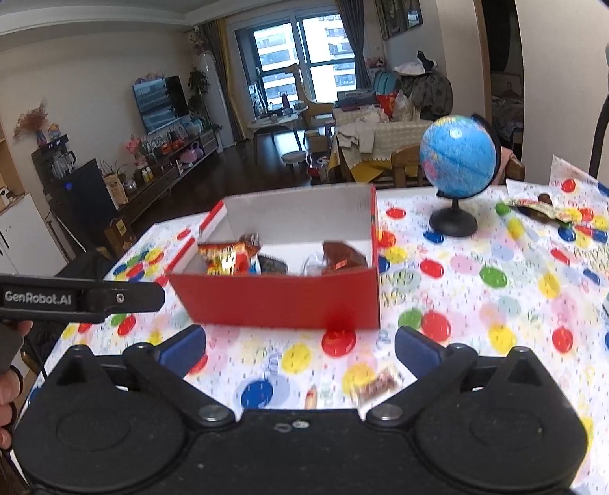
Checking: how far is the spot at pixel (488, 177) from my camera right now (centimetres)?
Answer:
39.7
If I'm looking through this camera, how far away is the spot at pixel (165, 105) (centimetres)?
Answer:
333.9
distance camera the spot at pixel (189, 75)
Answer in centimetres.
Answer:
380.1
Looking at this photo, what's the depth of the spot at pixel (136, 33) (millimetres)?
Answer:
2599
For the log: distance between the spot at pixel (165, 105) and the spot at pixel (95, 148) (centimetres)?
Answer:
141.0
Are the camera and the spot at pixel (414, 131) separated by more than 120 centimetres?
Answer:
Yes
